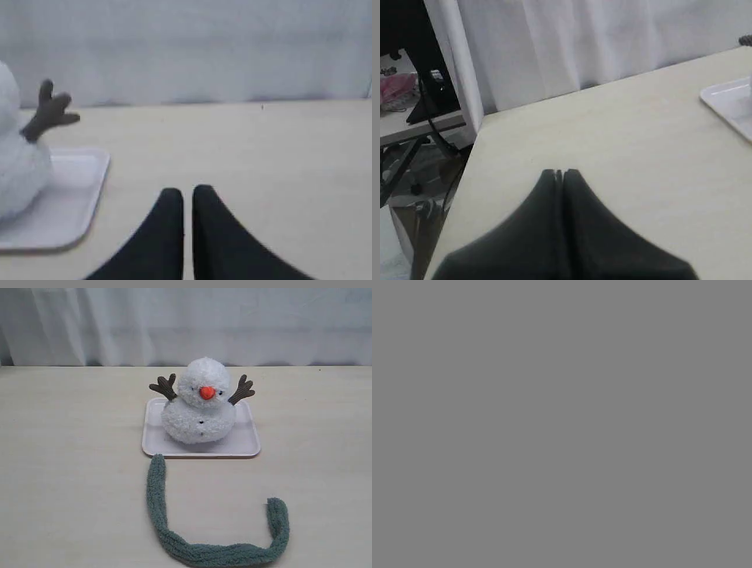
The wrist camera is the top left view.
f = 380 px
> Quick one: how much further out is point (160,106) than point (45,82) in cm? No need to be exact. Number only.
30
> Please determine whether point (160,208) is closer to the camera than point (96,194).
yes
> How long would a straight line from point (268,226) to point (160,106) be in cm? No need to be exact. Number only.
36
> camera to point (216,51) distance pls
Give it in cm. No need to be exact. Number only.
69
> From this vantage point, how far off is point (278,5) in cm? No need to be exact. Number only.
65
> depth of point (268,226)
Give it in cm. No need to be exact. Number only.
44
